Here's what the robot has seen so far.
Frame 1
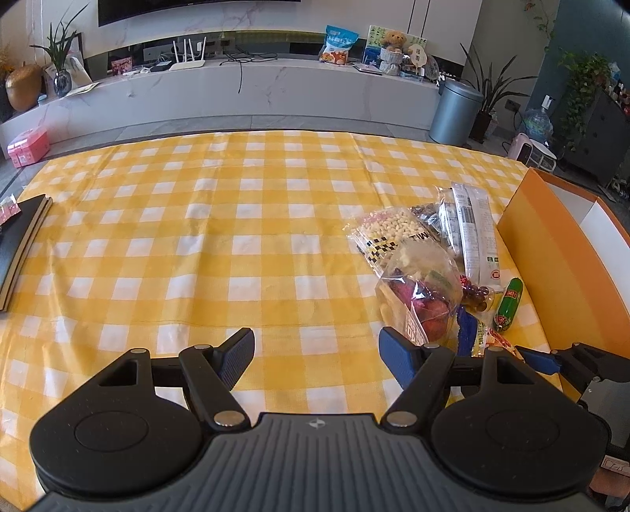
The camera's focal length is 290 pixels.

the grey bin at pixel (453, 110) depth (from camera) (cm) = 144.7
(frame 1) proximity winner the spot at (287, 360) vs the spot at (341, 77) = spot at (287, 360)
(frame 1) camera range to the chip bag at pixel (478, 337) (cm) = 22.8
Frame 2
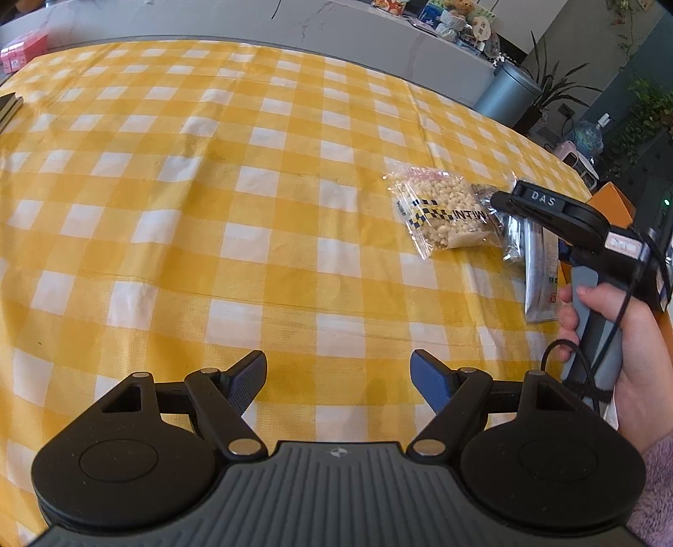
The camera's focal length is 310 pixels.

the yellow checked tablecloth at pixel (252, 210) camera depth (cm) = 21.7
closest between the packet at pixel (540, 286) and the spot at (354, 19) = packet at pixel (540, 286)
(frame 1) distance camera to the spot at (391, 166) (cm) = 47.1
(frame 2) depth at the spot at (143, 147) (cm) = 21.1
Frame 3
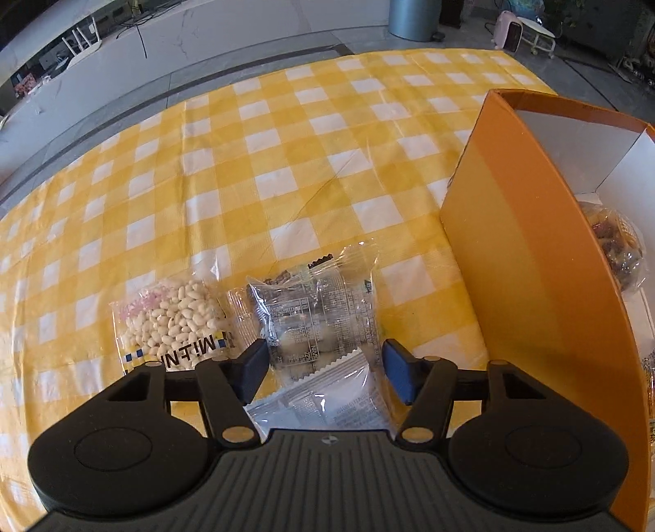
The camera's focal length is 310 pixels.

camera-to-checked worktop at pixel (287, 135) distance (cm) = 25.9
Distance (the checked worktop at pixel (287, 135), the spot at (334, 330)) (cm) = 19.7
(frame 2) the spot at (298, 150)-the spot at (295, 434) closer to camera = spot at (295, 434)
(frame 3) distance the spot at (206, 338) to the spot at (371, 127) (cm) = 22.7
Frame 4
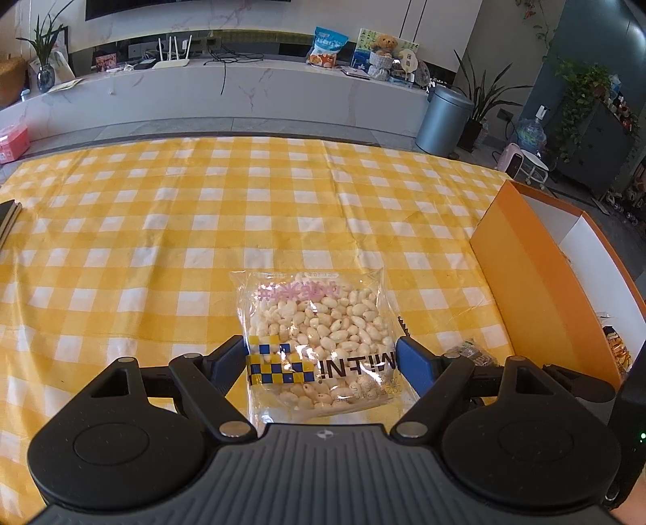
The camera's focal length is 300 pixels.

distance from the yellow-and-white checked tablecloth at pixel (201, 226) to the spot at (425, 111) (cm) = 178.4
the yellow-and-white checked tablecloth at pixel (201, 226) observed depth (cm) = 33.7
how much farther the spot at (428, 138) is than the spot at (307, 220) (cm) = 125.3
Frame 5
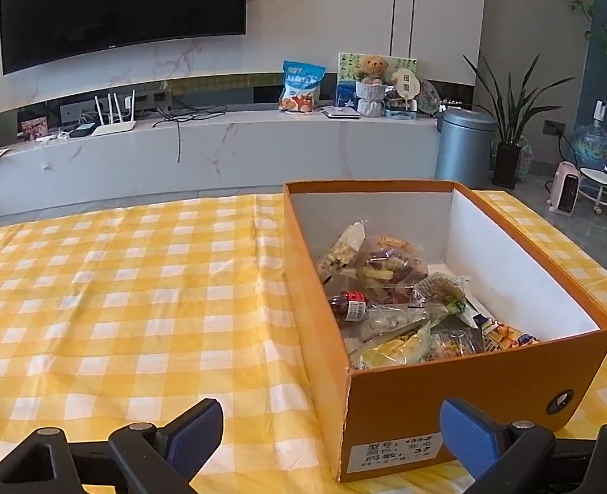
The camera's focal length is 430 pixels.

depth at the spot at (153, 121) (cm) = 191.3
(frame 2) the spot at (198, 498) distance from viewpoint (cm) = 4.4
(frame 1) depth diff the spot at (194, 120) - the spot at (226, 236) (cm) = 114.5
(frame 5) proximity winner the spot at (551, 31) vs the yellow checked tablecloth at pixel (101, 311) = yellow checked tablecloth at pixel (101, 311)
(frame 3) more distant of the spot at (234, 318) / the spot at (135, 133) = spot at (135, 133)
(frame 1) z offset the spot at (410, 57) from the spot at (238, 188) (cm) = 109.9
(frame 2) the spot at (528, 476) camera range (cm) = 4.5
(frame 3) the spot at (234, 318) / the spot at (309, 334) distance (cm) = 7.1
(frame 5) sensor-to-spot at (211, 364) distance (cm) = 39.9
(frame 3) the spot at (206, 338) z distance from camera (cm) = 16.6
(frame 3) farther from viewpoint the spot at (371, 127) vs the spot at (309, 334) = spot at (371, 127)
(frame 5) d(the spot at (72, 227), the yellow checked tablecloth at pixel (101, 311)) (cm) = 29.0
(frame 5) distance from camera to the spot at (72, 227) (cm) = 67.8
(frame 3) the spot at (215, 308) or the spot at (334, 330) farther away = spot at (215, 308)
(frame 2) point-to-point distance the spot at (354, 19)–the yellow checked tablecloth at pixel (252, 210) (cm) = 152.6
